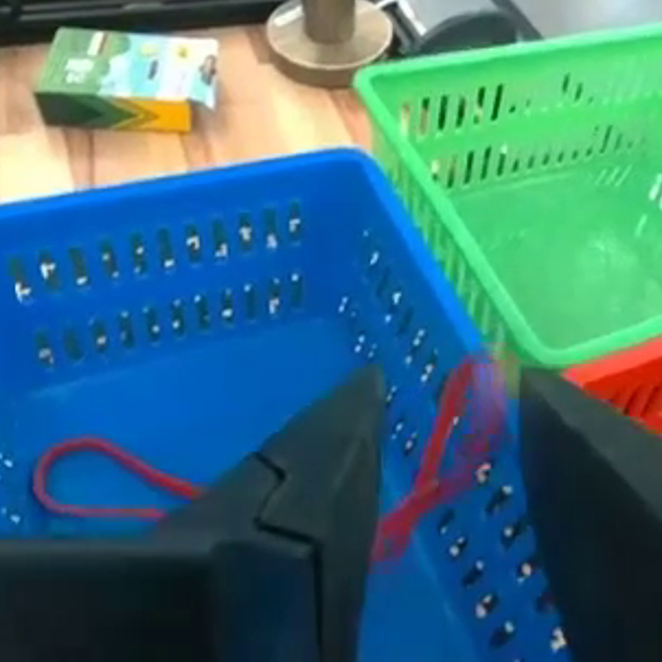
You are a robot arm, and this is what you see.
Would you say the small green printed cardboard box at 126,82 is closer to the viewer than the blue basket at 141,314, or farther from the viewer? farther
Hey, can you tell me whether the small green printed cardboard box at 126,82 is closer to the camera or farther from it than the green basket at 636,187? farther
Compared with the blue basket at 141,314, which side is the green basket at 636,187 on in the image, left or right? right
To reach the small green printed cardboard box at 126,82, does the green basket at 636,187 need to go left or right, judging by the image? left
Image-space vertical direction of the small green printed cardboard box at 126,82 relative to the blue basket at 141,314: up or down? up
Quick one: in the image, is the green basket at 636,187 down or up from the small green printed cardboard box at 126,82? down
